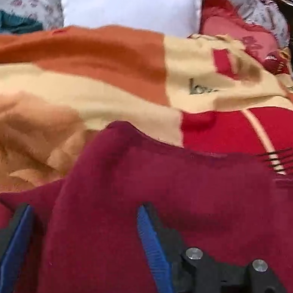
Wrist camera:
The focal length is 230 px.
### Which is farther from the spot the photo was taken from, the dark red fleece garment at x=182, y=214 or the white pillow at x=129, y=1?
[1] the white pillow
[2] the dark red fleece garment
1

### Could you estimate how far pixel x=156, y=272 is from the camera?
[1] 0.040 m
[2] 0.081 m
2

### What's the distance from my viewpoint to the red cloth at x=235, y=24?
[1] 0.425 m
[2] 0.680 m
2

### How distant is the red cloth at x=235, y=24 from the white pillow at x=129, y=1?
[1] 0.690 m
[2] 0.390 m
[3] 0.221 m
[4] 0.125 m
2

